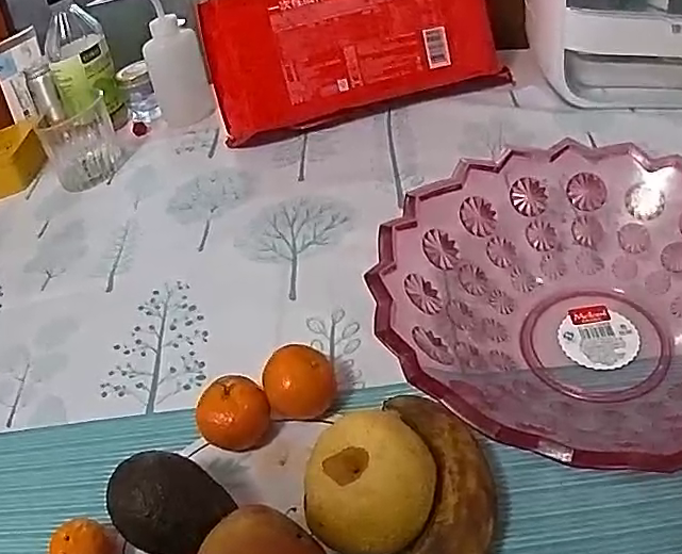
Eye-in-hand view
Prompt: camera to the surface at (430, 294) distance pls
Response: 39.8 centimetres

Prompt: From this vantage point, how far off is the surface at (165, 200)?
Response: 61.7 centimetres

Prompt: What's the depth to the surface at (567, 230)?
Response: 44.6 centimetres

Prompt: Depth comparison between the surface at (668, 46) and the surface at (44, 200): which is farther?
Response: The surface at (44, 200)

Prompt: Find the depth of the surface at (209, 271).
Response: 52.0 centimetres

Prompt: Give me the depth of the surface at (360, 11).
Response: 60.5 centimetres

